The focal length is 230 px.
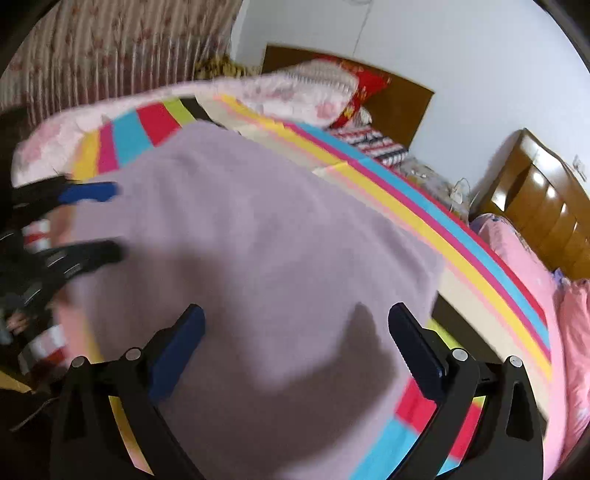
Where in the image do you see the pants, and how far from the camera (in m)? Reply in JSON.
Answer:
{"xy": [240, 229], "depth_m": 0.155}

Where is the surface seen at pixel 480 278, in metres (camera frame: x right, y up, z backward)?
(0.298, -0.055, -0.279)

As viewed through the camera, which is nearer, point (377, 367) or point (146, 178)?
point (377, 367)

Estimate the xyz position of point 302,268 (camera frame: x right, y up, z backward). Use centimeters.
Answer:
(0.4, -1.6, -15.0)

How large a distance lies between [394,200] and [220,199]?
294 mm

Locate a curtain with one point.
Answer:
[110,55]

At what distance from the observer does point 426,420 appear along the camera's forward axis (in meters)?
0.12

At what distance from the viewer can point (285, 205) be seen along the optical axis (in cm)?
18.4

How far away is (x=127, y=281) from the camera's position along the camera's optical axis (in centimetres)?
11.2

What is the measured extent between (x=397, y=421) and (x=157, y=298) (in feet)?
0.61

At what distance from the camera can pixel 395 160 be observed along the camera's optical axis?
1.11 m

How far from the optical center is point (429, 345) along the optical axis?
0.07m

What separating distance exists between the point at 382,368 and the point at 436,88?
1.60 meters

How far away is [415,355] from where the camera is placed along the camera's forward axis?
7.7 centimetres

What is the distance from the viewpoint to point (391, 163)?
107.4cm

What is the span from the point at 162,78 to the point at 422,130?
2.11 m

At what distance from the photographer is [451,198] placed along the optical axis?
1.01m

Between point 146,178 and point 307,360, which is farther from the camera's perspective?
point 146,178

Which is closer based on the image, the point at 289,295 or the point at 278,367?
the point at 278,367
